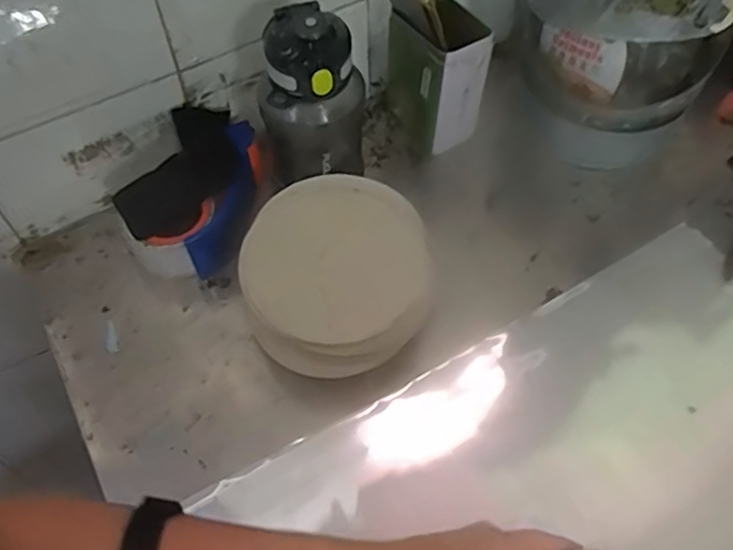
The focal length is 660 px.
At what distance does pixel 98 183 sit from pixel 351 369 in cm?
31.1

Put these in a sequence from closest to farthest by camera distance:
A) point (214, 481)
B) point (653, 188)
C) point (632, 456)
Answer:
point (214, 481) → point (632, 456) → point (653, 188)

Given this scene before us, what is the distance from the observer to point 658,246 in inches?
23.48

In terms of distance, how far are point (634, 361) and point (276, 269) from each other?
1.046ft

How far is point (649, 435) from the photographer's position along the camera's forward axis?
56.4 centimetres

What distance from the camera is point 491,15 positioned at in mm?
756

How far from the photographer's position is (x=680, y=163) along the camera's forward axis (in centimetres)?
68.7

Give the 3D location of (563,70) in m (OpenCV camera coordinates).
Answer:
(0.195, -0.203, 0.660)

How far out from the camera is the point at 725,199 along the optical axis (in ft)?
2.16

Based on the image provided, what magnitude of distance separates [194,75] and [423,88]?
8.69 inches

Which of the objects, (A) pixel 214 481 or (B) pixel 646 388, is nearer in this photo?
(A) pixel 214 481

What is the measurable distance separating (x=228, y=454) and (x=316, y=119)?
0.29 m

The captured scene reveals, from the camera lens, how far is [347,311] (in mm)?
515

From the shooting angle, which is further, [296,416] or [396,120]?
[396,120]

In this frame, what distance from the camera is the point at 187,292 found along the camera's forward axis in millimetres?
602

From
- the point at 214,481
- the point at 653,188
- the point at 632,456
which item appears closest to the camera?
the point at 214,481

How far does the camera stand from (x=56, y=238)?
63.8 cm

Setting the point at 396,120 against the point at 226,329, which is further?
the point at 396,120

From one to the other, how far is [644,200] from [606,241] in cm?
6.6

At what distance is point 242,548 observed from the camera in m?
0.36

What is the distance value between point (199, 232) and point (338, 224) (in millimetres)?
127

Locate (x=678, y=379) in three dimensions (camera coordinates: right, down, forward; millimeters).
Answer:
(267, 89, 575)

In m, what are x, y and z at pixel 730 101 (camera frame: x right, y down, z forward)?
(0.404, -0.193, 0.747)
